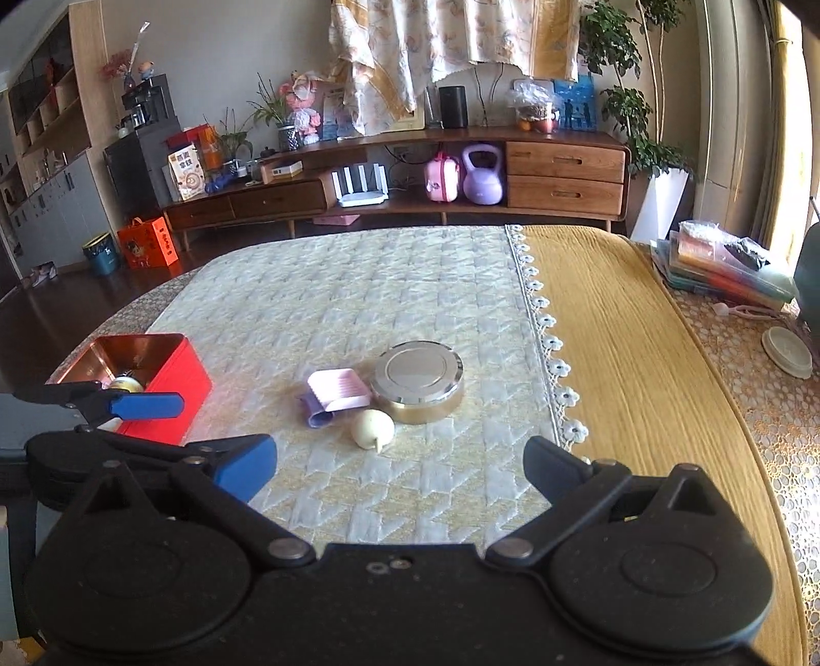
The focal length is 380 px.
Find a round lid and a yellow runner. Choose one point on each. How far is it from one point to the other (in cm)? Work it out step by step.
Round lid: pixel (419, 371), depth ≈ 30.4 cm
Yellow runner: pixel (656, 406), depth ≈ 26.7 cm
Difference across the image ≈ 20.1 cm
Depth difference = 30.4 − 26.7 = 3.7 cm
Distance = √(difference across the image² + depth difference²) = √(20.1² + 3.7²) = 20.4 cm
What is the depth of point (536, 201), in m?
1.433
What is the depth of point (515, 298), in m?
0.407
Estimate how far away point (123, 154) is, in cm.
171.0
